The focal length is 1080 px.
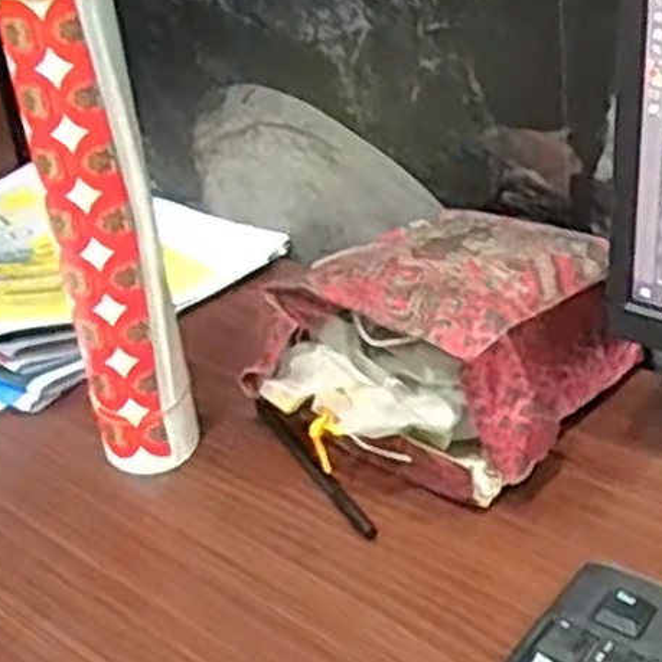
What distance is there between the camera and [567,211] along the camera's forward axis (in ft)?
2.08

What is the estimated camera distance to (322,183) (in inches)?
30.21

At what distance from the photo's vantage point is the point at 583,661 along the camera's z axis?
41.2 centimetres

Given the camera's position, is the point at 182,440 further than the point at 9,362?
No

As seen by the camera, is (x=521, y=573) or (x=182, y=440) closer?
(x=521, y=573)

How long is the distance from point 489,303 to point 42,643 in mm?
255

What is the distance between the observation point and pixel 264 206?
2.711 ft

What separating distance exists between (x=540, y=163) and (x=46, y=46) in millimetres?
298

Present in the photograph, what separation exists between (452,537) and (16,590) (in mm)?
206

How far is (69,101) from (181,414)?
0.18m

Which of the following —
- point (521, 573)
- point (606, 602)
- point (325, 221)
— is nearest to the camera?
point (606, 602)

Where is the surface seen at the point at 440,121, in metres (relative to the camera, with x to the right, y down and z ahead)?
(0.068, -0.129, 0.664)

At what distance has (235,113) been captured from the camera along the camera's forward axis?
792mm

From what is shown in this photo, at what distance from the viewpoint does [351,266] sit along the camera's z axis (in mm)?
565

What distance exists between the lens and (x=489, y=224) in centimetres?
61.0

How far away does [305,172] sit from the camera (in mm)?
775

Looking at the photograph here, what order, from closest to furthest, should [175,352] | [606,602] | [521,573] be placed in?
1. [606,602]
2. [521,573]
3. [175,352]

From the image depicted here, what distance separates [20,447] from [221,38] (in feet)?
1.07

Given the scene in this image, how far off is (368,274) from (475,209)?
4.72 inches

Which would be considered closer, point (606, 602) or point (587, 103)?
point (606, 602)

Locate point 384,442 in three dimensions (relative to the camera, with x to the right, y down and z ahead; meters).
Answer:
(0.026, 0.054, 0.527)

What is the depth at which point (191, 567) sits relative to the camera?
1.706ft

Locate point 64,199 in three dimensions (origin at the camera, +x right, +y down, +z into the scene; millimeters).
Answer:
(-126, -62, 509)
